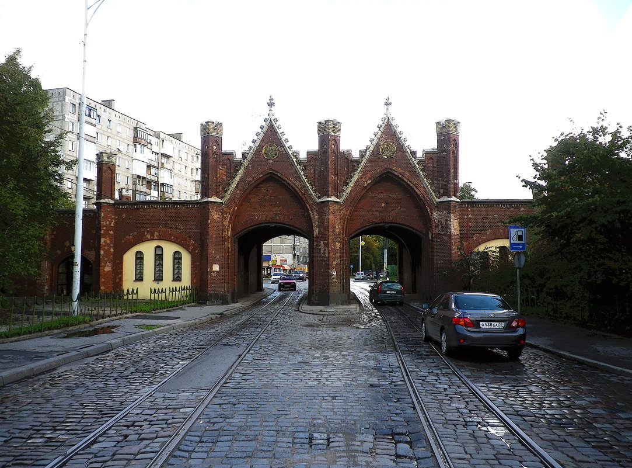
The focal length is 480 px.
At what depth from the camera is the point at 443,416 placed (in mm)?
5984

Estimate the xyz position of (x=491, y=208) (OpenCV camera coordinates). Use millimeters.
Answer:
(10044, -1468, 27516)

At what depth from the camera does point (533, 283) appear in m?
20.0

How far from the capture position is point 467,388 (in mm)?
7523

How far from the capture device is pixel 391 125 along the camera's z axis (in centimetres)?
2822

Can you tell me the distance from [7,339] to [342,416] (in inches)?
389

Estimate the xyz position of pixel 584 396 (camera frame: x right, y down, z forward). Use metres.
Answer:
(3.95, 2.39, 7.09)

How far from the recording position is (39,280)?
29.7 meters

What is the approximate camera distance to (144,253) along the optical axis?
94.8ft

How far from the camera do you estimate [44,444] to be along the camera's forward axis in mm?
4992

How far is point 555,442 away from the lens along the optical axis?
512cm

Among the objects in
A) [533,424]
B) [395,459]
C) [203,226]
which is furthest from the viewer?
[203,226]

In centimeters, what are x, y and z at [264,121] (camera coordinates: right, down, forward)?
(-308, -676, 2889)

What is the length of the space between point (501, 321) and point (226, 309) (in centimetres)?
1576

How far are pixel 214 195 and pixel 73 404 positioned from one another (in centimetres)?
2191

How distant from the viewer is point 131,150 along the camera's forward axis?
60281 mm

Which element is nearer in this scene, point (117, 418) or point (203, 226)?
point (117, 418)

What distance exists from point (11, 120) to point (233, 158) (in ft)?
40.0

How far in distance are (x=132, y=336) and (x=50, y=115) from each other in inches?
770

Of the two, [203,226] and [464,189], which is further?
[464,189]

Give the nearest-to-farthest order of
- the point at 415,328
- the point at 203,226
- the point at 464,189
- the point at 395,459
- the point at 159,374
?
the point at 395,459 < the point at 159,374 < the point at 415,328 < the point at 203,226 < the point at 464,189

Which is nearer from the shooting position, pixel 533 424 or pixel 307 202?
pixel 533 424

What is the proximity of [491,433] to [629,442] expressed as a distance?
1406 mm
